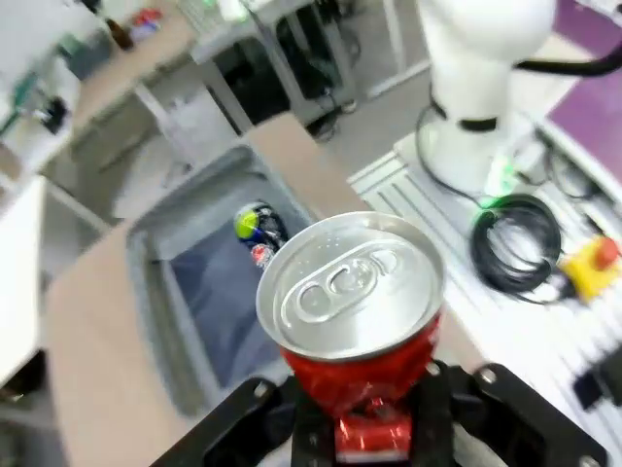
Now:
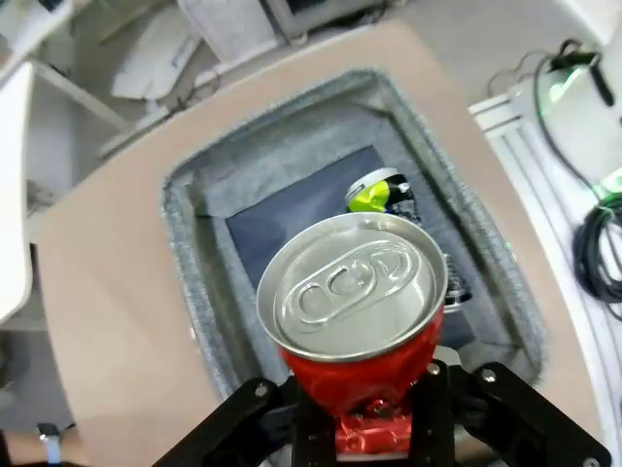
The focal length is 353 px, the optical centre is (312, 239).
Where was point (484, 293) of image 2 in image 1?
hidden
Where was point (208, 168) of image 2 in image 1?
[157, 227]
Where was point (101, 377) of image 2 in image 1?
[85, 391]
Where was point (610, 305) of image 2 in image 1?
[521, 294]
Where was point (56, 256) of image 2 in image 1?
[60, 309]
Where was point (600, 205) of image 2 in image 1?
[485, 211]
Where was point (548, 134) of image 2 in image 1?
[430, 170]
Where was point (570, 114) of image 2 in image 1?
[437, 145]
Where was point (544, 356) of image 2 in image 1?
hidden
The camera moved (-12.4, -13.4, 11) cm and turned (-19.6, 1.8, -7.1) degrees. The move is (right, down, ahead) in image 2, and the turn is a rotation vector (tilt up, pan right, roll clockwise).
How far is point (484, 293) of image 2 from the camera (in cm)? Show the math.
Same point in image 1: hidden, so can't triangulate
Depth: about 27.2 cm
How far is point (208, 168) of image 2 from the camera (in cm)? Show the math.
Same point in image 1: (157, 227)
Lens distortion: too large to triangulate
Depth: about 30.9 cm
